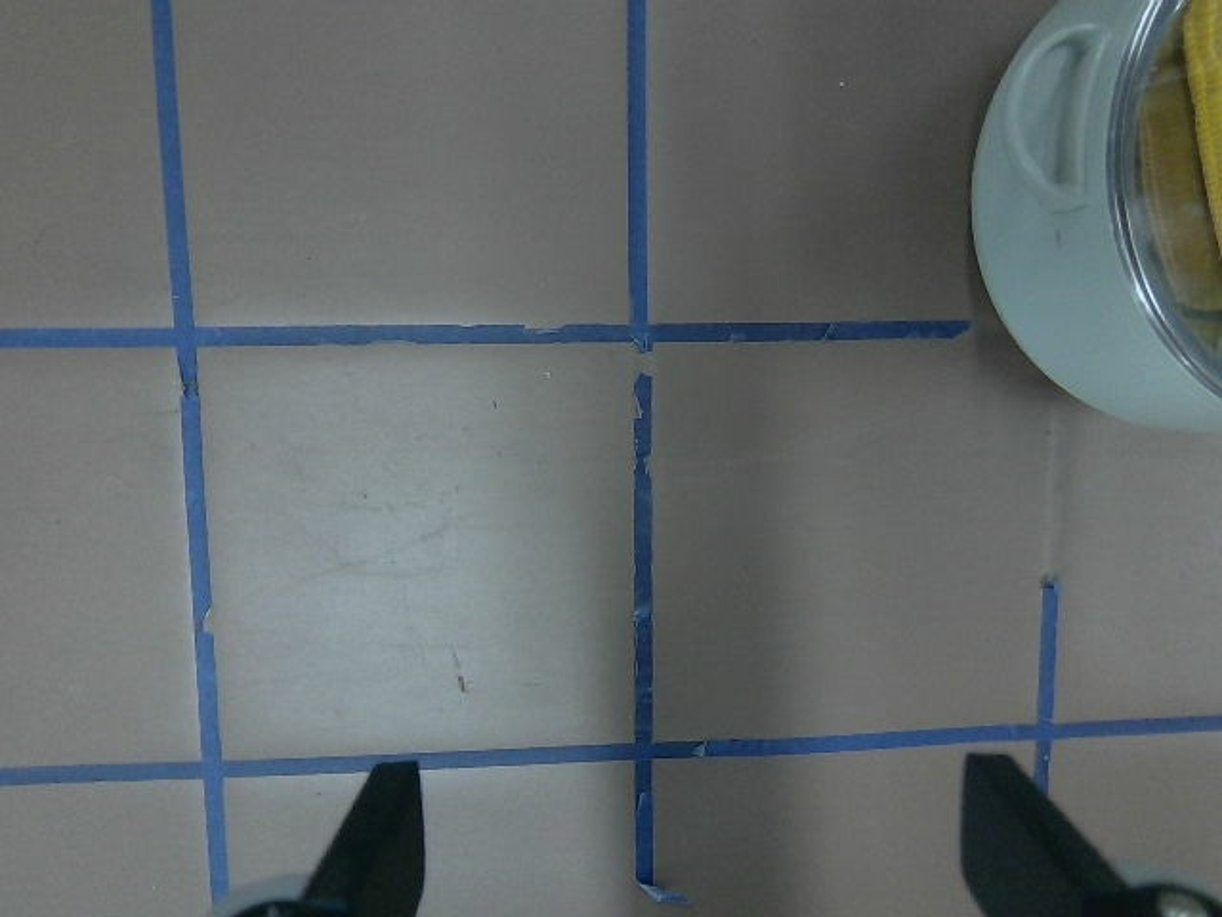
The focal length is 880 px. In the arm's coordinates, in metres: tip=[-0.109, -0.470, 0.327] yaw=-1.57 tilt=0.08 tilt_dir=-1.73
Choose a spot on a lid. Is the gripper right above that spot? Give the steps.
Lid: pixel (1165, 163)
Where the gripper would land: (594, 496)
Offset right in the image ~ 0.283 m
Offset up in the image ~ 0.170 m
Image right, in the arm's axes = (cos(yaw), sin(yaw)) = (cos(-1.57), sin(-1.57)) = (0.001, -1.000)
Image up, in the arm's axes = (-sin(yaw), cos(yaw)) = (1.000, 0.001)
Move = offset right * image right + offset up * image up = 0.283 * (0.001, -1.000) + 0.170 * (1.000, 0.001) = (0.170, -0.283) m
New position = tip + move = (-0.109, -0.470) + (0.170, -0.283) = (0.061, -0.753) m
Length of the move = sqrt(0.170**2 + (-0.283)**2) = 0.330 m
Lined up (within 0.02 m)? 0.330 >= 0.02, so no
